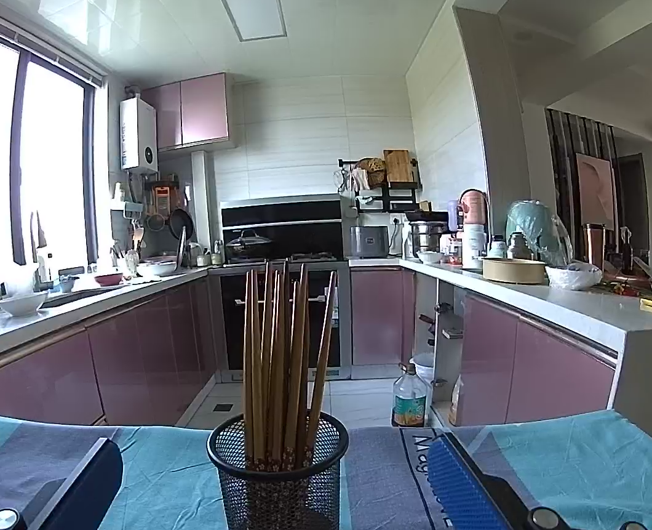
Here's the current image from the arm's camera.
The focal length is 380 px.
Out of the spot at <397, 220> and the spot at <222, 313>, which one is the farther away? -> spot at <397, 220>
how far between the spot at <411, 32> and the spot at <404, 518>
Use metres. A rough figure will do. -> 2.6
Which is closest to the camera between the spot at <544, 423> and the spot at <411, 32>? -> spot at <544, 423>
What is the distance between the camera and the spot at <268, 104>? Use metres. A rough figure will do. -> 2.8
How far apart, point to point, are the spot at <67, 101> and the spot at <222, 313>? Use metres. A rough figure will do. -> 1.7
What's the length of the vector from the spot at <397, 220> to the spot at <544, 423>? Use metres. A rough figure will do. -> 2.5
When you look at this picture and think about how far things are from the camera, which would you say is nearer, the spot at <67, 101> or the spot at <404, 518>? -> spot at <404, 518>
